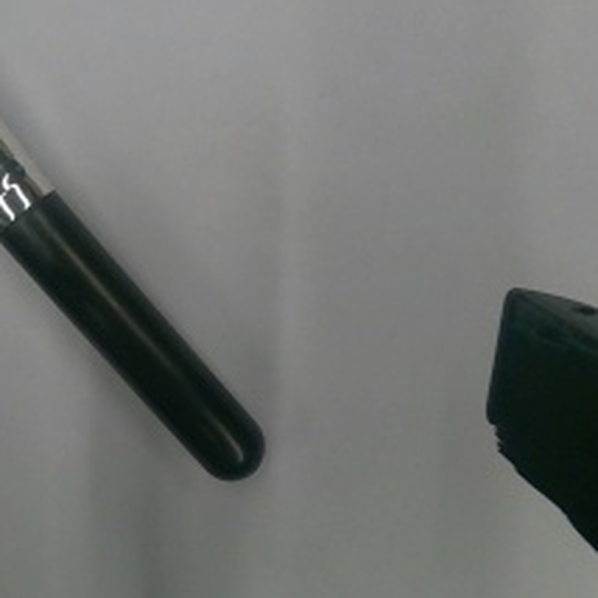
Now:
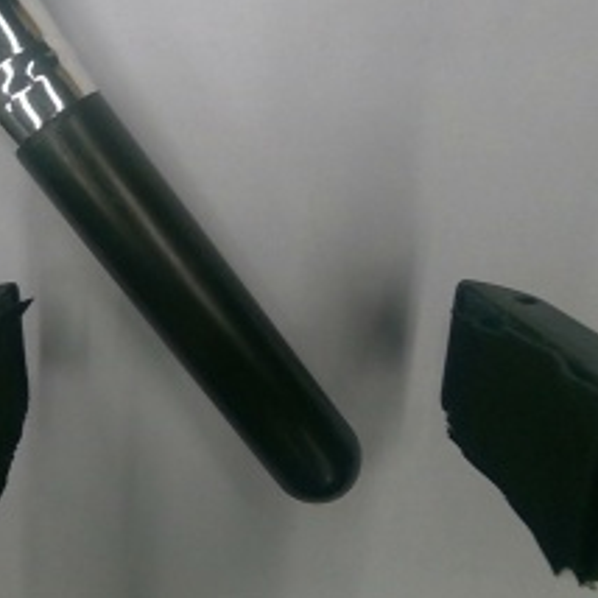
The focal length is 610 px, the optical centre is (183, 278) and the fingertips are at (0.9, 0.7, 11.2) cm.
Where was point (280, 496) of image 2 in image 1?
[211, 483]
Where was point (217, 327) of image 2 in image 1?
[150, 353]
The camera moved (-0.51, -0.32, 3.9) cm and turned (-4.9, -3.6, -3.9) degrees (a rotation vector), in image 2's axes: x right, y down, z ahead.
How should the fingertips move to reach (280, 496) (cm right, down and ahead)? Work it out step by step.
Same point in image 1: (211, 483)
Lens distortion: small
Without the rotation = (211, 483) rotated by (4.9, 3.6, 3.9) degrees = (236, 430)
Parallax in y = 430 - 496 = -66 px
Pixels from centre = 430 - 278 = 152 px
Depth = (focal length * move down - pixels from centre * move ahead) / parallax = (610 * (-0.32) - 152 * 3.9) / (-66) = (-195.2 - 592.8) / (-66) = -788 / (-66) = 11.9 cm
Right of the camera = (x - centre x) * depth / focal length = (280 - 183) * 11.9 / 610 = 1.9 cm
Down from the camera = (y - centre y) * depth / focal length = (496 - 278) * 11.9 / 610 = 4.3 cm
Offset = (right, down, depth) - fingertips = (1.9, 4.3, 11.9) - (0.9, 0.7, 11.2) = (1.0, 3.6, 0.7) cm
Between the fingers? no
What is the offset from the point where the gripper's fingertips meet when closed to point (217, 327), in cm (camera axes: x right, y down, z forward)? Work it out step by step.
Same point in image 1: (150, 353)
Lens distortion: small
Without the rotation = (150, 353) rotated by (4.9, 3.6, 3.9) degrees = (185, 299)
Parallax in x = 185 - 217 = -32 px
Pixels from centre = 185 - 183 = 2 px
Depth = (focal length * move right - pixels from centre * move ahead) / parallax = (610 * (-0.51) - 2 * 3.9) / (-32) = (-311.1 - 7.8) / (-32) = -318.9 / (-32) = 10.0 cm
Right of the camera = (x - centre x) * depth / focal length = (217 - 183) * 10.0 / 610 = 0.6 cm
Down from the camera = (y - centre y) * depth / focal length = (327 - 278) * 10.0 / 610 = 0.8 cm
Offset = (right, down, depth) - fingertips = (0.6, 0.8, 10.0) - (0.9, 0.7, 11.2) = (-0.3, 0.1, -1.2) cm
Between the fingers? yes
